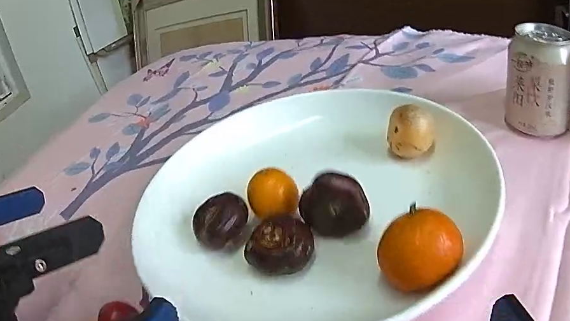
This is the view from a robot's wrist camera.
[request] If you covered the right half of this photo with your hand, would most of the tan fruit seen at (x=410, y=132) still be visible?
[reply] no
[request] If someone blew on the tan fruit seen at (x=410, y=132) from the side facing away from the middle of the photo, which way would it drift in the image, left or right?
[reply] left
